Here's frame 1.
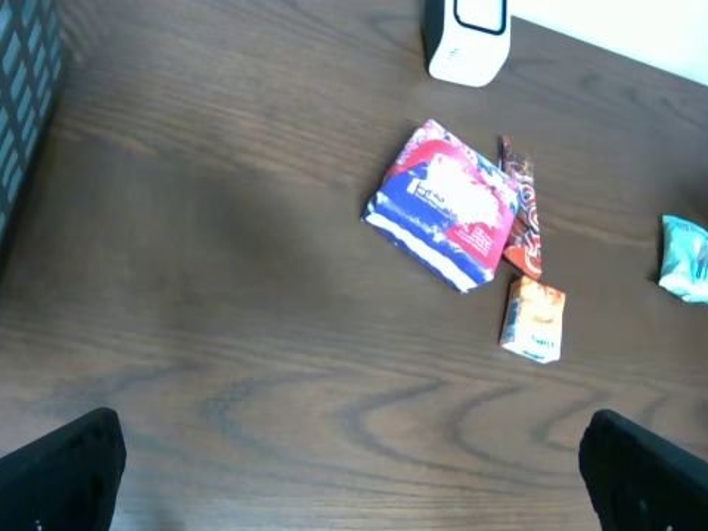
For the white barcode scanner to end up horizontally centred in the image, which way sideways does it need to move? left
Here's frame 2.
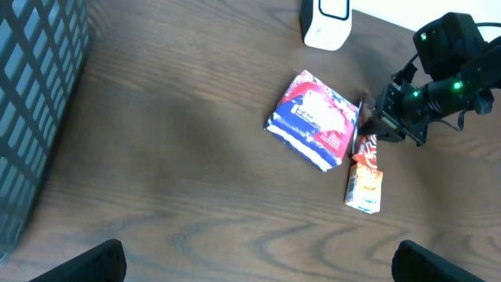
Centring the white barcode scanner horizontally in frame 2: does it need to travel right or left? left
